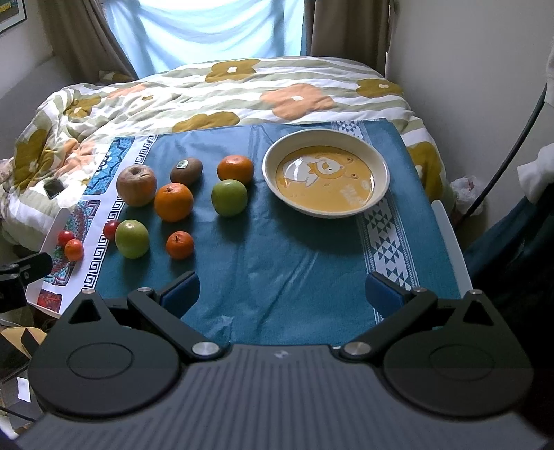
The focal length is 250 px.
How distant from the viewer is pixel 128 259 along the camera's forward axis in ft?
1.130

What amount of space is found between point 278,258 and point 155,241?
19.2cm

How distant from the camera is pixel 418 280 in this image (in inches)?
12.08

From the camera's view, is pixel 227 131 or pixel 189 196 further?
pixel 227 131

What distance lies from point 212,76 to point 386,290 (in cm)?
138.9

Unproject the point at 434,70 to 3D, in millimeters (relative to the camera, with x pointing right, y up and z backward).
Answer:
(719, 664, -911)

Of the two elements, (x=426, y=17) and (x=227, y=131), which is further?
(x=426, y=17)

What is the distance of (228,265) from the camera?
338mm

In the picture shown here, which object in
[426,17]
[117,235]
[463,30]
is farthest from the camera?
[426,17]

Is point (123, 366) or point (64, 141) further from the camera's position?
point (64, 141)

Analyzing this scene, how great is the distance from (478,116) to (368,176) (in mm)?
721

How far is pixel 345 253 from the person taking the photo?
0.345 metres

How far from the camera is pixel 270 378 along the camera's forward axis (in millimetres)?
47

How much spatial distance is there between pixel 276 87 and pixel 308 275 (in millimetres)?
981

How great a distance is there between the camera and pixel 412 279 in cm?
31.1

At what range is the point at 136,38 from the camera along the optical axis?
50.97 inches

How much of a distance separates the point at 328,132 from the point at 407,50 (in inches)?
44.66

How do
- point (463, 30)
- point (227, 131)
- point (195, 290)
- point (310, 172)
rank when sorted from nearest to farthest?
point (195, 290) → point (310, 172) → point (227, 131) → point (463, 30)

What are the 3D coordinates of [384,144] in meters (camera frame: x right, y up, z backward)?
(0.215, 0.139, -0.486)

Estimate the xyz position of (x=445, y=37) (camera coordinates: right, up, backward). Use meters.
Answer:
(0.716, 0.756, -0.743)

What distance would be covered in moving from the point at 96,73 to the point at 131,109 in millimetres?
921

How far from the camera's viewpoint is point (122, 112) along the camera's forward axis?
1032 mm

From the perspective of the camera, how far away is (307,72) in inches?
44.85
